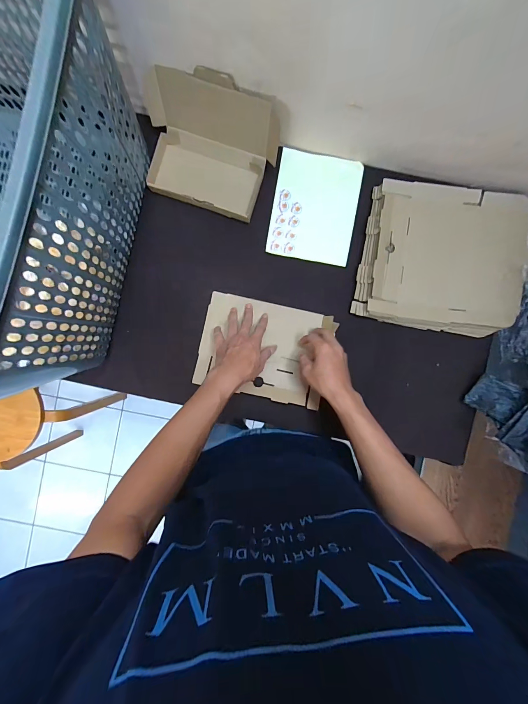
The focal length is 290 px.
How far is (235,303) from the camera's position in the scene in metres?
0.586

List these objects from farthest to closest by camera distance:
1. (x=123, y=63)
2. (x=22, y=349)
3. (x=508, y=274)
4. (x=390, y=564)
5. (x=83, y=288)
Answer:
(x=508, y=274) > (x=123, y=63) > (x=83, y=288) > (x=22, y=349) > (x=390, y=564)

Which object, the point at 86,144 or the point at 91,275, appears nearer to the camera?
the point at 86,144

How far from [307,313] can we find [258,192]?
0.850 feet

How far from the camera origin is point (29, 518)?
54.82 inches

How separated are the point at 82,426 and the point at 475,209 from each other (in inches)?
62.18

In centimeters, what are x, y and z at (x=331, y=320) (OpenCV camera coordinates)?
(12.9, -6.0, 56.4)

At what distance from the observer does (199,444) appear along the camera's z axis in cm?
40.7

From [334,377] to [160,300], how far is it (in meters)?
0.371

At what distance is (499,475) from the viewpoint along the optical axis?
3.014 feet

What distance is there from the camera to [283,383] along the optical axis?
58.4 cm

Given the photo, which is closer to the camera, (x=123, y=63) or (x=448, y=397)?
(x=123, y=63)

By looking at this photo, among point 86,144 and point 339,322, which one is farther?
point 339,322

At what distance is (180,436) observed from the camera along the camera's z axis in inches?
15.55

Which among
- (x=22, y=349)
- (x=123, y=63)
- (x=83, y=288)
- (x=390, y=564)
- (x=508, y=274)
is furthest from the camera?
(x=508, y=274)

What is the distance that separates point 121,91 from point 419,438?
2.524 feet

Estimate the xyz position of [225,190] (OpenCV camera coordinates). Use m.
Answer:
(-0.077, -0.318, 0.578)

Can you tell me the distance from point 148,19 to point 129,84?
0.140m

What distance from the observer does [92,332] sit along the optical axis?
1.591 feet

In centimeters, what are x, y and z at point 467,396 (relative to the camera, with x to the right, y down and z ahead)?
(40.5, 8.8, 58.4)

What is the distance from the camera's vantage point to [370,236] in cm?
57.0

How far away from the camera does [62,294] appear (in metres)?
0.370

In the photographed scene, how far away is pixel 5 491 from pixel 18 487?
6.0 cm
